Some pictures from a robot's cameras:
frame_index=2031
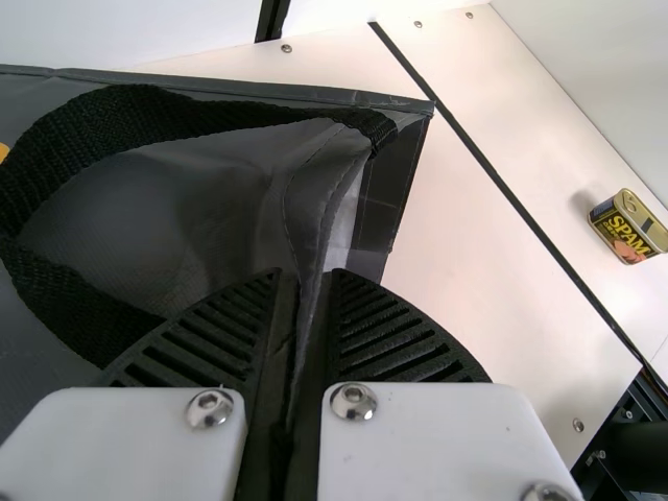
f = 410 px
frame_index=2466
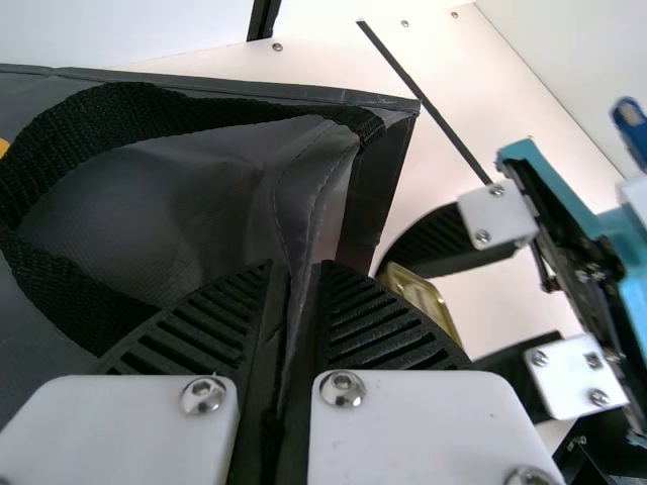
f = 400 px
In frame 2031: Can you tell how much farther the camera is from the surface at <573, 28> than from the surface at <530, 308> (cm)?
by 19.7 centimetres

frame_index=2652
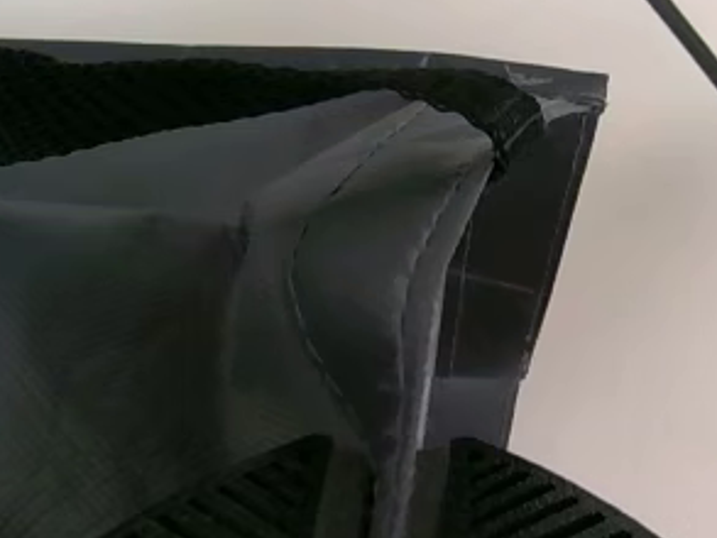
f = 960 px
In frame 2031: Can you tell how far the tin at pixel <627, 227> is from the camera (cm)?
Roughly 54.4 centimetres.

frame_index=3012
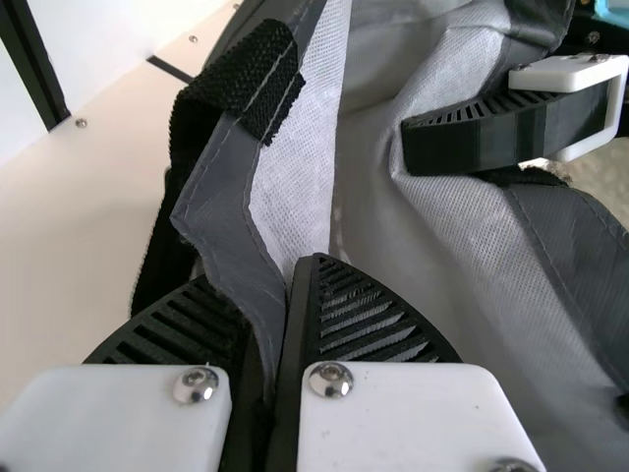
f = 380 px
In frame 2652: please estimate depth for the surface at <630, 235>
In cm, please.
Looks like 48.6 centimetres.

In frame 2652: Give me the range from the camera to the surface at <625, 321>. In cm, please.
The surface at <625, 321> sits about 45.7 centimetres away.

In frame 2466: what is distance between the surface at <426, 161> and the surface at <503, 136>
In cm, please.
Looks like 17.4 centimetres.

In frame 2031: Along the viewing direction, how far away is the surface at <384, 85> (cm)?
Close to 55.5 centimetres.

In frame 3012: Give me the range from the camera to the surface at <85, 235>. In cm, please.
About 45.3 centimetres.

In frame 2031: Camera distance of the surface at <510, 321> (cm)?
Roughly 45.7 centimetres.

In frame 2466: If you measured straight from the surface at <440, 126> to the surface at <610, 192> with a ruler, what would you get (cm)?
That's roughly 32.7 centimetres.

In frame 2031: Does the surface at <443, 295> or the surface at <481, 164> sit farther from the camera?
Farther: the surface at <481, 164>

